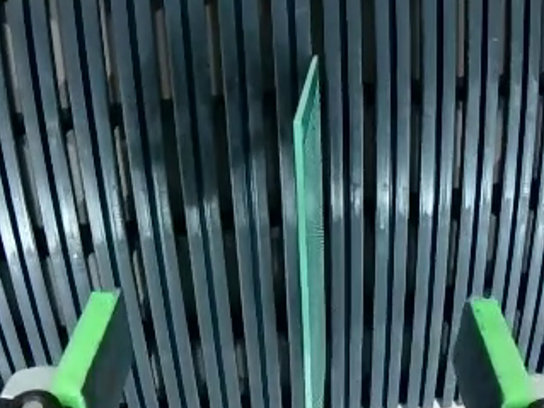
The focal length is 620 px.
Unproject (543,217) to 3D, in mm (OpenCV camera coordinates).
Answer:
(101, 7, 213)

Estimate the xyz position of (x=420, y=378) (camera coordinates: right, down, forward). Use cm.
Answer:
(6.0, 7.2, 23.9)

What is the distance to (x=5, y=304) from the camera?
20.3 cm

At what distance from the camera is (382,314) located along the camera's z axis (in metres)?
0.221

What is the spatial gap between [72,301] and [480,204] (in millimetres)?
148

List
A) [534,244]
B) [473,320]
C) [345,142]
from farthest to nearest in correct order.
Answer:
1. [534,244]
2. [345,142]
3. [473,320]

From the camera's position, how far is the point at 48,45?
0.171m

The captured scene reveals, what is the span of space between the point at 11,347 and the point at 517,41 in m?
0.210

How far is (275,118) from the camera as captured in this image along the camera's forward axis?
0.191 metres

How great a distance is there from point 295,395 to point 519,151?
12.5cm

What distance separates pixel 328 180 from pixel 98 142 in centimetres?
7.5

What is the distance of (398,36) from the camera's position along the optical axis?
0.182 metres

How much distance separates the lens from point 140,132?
18.6 centimetres

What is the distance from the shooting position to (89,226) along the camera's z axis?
200mm

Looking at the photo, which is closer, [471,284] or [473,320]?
[473,320]

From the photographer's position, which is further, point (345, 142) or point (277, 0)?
point (345, 142)

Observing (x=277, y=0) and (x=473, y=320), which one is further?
(x=277, y=0)

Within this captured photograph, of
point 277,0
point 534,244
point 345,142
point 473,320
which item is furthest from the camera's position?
point 534,244

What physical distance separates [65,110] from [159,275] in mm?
64

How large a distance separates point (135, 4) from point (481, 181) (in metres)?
0.131

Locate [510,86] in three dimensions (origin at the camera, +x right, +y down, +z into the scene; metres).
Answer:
(0.081, -0.039, 0.193)

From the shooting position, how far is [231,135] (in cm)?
18.9

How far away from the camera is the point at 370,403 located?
23.9cm
